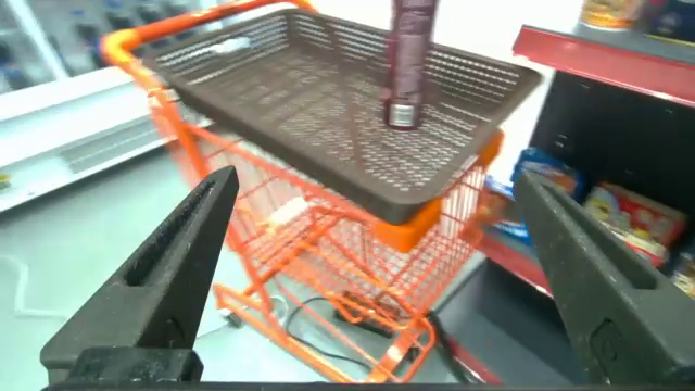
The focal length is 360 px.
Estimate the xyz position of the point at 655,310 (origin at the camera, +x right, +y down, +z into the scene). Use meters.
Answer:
(0.064, 0.023, 0.072)

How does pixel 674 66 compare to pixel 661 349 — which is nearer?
pixel 661 349

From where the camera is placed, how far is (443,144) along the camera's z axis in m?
0.53

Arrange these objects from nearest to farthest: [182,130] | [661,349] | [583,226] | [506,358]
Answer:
[661,349] < [583,226] < [182,130] < [506,358]

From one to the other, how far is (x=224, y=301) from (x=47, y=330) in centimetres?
58.1

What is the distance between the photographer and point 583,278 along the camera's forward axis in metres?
0.09

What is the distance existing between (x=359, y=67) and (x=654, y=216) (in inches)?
24.76

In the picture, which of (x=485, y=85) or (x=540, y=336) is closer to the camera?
(x=485, y=85)

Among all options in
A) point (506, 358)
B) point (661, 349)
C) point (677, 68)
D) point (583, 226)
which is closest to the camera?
point (661, 349)

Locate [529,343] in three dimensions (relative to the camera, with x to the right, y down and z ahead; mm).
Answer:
(486, 383, 936)

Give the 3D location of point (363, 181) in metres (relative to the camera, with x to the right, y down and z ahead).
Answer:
(0.017, -0.019, 0.377)

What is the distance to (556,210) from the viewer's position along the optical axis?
0.341ft

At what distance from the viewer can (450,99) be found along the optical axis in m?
0.60

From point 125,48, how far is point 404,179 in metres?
0.48

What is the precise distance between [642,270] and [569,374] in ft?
3.36

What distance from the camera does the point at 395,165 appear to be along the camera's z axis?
0.51 metres

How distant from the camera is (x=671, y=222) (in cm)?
64.9

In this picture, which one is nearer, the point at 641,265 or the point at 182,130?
the point at 641,265

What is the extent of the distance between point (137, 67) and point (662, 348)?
657 millimetres

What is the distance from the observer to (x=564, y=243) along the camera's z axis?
9.7cm

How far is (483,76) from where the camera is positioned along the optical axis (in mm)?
552

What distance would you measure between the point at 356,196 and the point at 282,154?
12.5 centimetres

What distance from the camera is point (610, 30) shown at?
1.568 ft
